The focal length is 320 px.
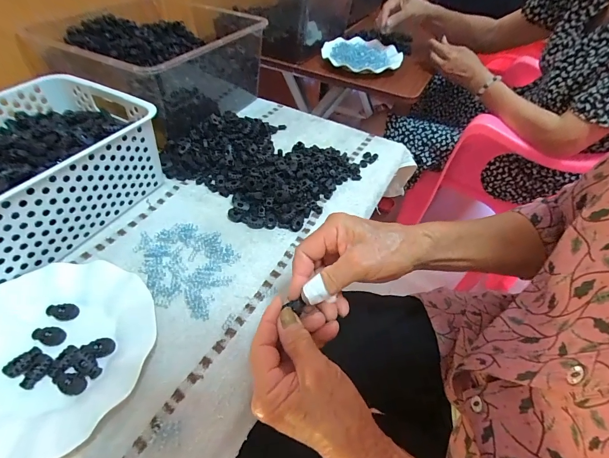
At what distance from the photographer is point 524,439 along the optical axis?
24.3cm

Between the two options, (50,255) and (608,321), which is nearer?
(608,321)

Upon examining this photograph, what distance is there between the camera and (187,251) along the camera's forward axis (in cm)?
39.9

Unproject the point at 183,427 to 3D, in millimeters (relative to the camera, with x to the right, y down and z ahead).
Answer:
(-103, 168, 273)

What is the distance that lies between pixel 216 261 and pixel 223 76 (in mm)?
396

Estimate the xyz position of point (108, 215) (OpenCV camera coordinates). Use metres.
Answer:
(-0.252, -0.017, 0.412)

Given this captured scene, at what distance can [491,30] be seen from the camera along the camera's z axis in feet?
2.62

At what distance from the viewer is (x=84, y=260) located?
378 mm

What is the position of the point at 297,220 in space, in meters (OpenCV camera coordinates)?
(-0.009, -0.011, 0.432)

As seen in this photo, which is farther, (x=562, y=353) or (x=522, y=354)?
(x=522, y=354)

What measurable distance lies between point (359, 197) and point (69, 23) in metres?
0.57

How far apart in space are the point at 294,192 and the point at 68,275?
0.29 metres

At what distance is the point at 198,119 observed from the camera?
1.747 ft

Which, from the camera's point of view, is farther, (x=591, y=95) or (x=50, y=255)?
(x=591, y=95)

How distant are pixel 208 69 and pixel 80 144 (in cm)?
29.0

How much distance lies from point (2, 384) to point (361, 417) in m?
0.32

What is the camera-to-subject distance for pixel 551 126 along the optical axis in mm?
611

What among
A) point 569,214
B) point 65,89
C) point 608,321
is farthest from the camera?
point 65,89

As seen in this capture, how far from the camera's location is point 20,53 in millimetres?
503

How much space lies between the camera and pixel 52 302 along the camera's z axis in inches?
13.24

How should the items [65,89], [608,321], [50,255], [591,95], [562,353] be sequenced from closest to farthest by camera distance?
1. [608,321]
2. [562,353]
3. [50,255]
4. [65,89]
5. [591,95]

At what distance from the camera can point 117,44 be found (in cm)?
55.8

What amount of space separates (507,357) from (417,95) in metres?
0.57
